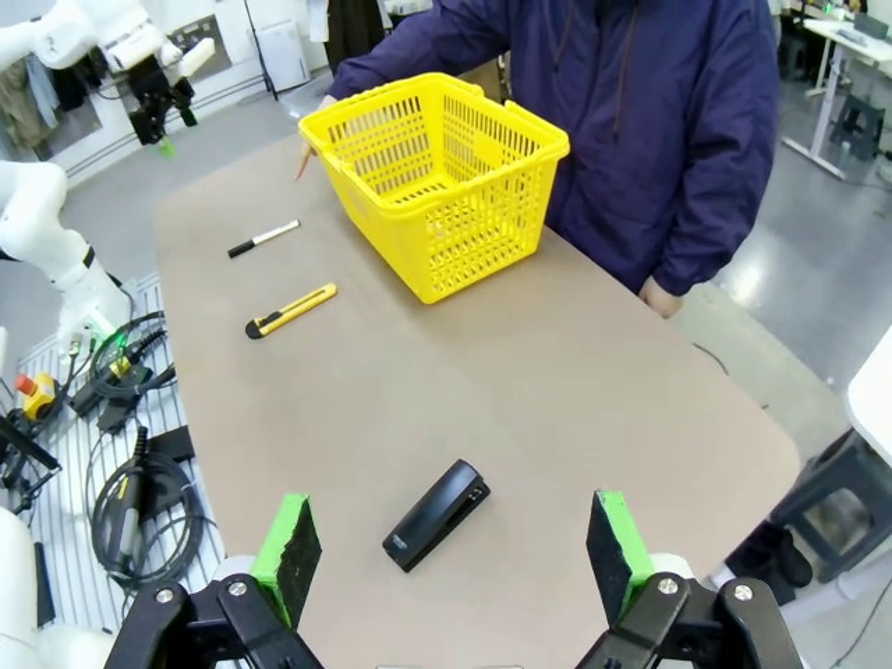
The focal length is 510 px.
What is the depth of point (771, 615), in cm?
7.2
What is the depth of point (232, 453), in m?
0.565
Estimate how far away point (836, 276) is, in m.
1.822
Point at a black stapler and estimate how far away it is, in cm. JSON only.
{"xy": [460, 491], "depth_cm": 45.4}
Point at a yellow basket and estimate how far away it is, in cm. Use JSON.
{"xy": [441, 173], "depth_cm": 86.3}
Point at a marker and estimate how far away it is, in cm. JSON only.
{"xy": [258, 240], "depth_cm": 82.7}
